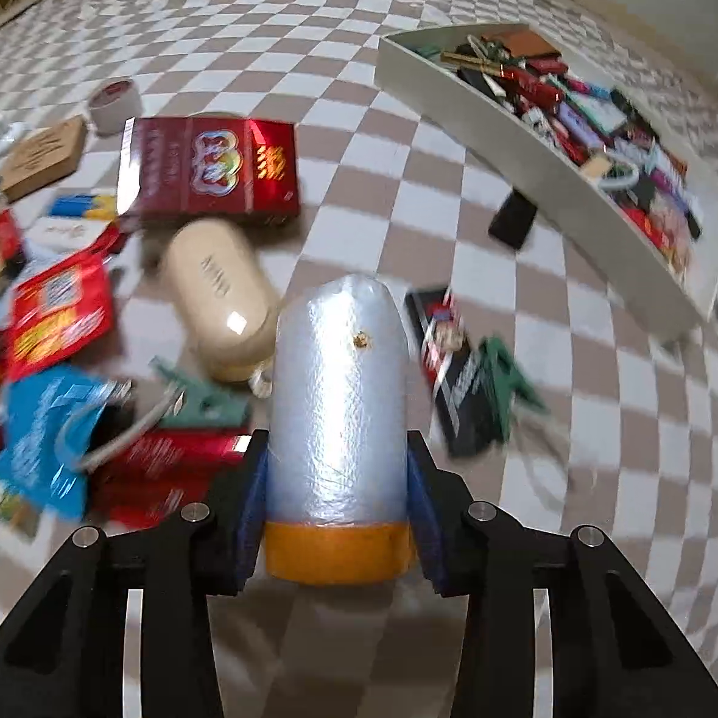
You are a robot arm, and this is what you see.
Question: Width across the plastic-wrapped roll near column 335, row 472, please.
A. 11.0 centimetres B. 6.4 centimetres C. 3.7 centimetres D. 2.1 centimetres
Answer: C.

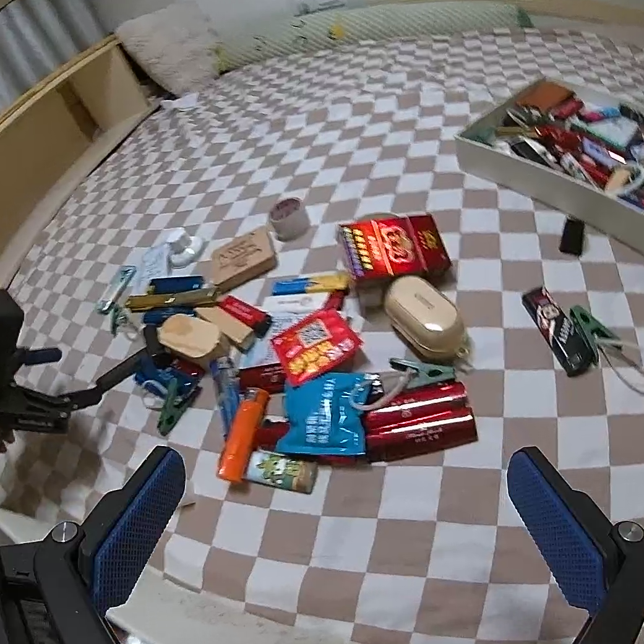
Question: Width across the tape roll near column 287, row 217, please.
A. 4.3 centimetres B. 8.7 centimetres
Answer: A.

